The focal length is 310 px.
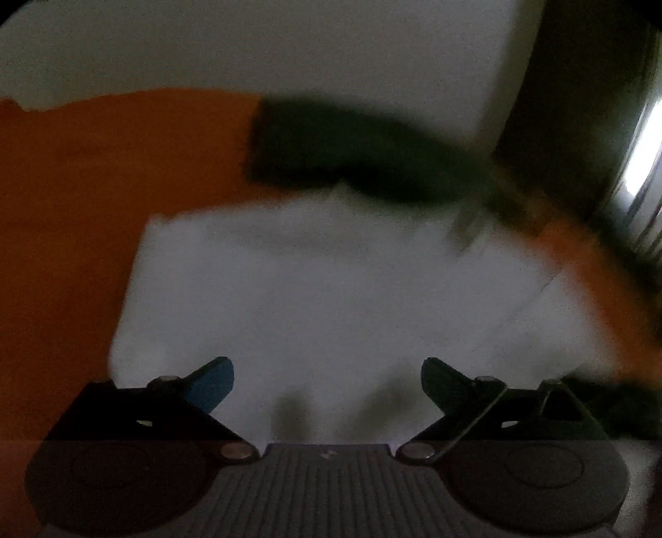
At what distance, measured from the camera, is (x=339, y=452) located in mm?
63

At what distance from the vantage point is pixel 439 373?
4.78 inches

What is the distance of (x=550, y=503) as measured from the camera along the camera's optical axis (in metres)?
0.04

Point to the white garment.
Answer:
(331,298)

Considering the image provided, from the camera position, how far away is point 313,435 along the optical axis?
6.35 inches

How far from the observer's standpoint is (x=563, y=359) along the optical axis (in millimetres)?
240

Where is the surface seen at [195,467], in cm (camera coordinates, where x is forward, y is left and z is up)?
(5.5, 2.9, -3.7)

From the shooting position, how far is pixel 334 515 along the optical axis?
1.78 inches

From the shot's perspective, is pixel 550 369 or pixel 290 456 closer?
pixel 290 456

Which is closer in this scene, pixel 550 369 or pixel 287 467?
pixel 287 467

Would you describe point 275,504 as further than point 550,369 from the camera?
No

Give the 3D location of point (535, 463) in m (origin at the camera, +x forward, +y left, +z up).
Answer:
(0.050, -0.045, -0.037)

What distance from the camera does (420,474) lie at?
0.05 m

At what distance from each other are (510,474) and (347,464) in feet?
0.12

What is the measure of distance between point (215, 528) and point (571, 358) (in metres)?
0.34

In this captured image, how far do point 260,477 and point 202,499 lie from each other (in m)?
0.01

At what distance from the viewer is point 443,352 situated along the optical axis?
0.713ft
